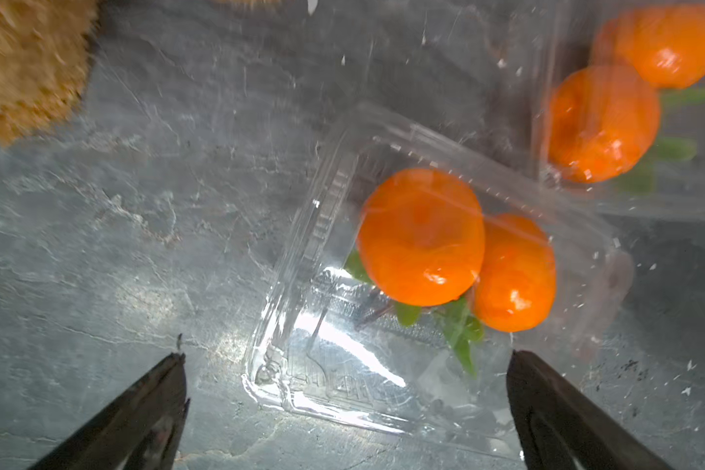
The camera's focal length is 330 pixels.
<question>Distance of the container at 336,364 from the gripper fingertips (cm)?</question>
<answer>It's 13.7 cm.</answer>
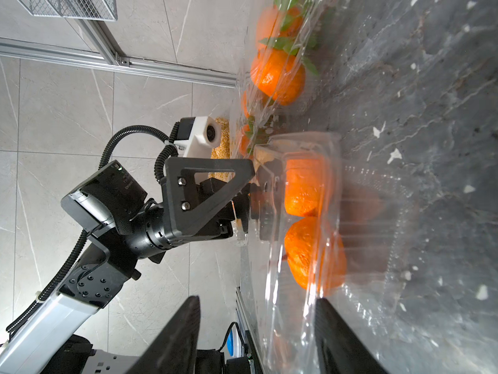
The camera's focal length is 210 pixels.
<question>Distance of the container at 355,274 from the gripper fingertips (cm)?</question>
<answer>It's 11.6 cm.</answer>
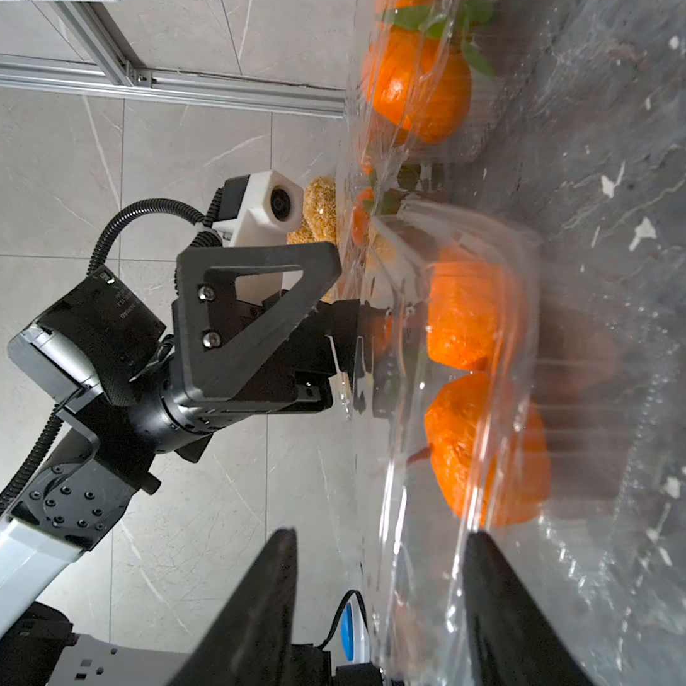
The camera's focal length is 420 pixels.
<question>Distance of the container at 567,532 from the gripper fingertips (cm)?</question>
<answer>It's 11.2 cm.</answer>
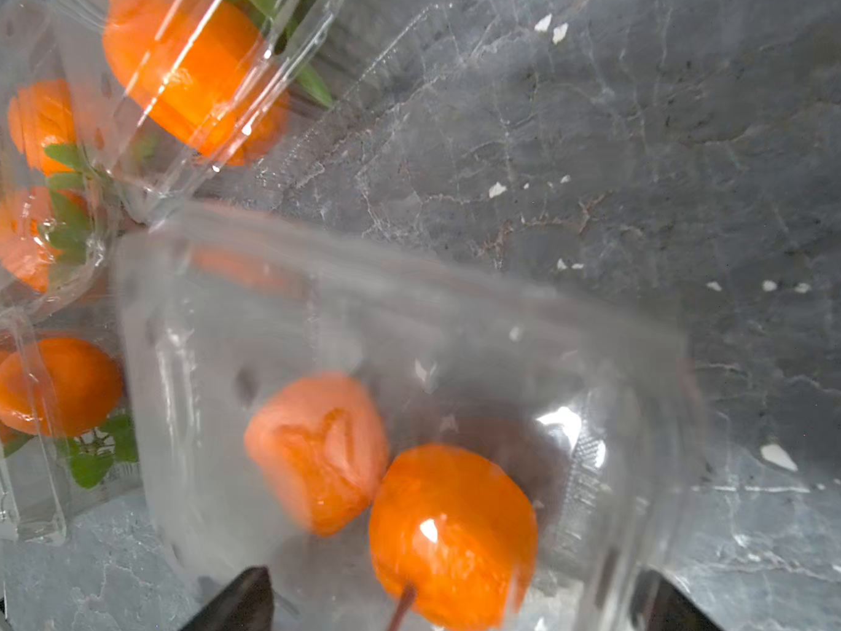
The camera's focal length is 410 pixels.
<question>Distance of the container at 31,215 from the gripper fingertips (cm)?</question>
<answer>It's 25.5 cm.</answer>
